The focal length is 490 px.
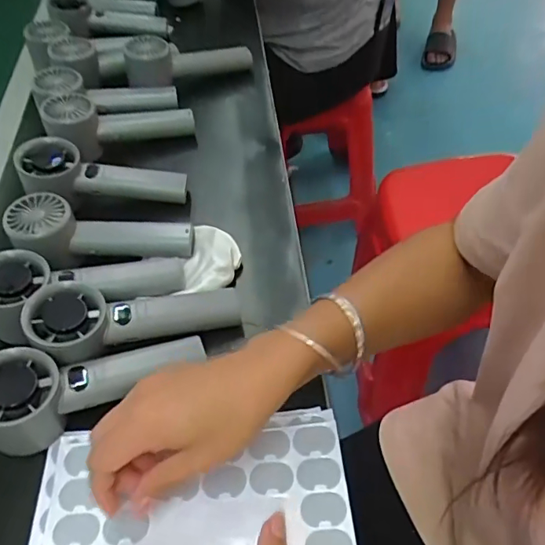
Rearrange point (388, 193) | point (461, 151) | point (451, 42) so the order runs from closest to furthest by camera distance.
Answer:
point (388, 193) < point (451, 42) < point (461, 151)

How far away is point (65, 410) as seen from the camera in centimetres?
34.8

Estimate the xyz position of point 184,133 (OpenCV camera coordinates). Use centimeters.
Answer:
(-10.5, -16.6, 58.4)

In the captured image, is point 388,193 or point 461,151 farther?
point 461,151

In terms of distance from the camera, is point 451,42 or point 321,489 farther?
point 451,42

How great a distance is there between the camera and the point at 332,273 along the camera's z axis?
1398mm

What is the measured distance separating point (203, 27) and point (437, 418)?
0.752 m

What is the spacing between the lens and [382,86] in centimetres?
192.1

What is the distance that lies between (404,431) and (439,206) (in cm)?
55.8

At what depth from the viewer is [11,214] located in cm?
43.2

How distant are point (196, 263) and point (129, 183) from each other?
11.9 centimetres

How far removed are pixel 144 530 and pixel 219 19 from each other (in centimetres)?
83.8

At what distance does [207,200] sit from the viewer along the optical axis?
20.68 inches

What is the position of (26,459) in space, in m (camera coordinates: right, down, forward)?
(-0.175, 0.133, 0.354)

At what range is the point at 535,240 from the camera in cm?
26.8

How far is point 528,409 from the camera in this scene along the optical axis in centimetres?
24.1

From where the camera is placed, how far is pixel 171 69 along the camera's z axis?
0.631 metres

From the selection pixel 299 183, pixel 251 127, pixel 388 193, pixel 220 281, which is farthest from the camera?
pixel 299 183

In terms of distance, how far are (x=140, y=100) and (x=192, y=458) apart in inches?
18.02

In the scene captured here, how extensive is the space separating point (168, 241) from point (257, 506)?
0.779ft

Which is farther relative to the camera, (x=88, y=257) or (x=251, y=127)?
(x=251, y=127)

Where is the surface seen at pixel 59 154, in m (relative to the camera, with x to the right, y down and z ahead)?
(-0.209, -0.116, 0.484)

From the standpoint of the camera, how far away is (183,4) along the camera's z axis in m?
0.855
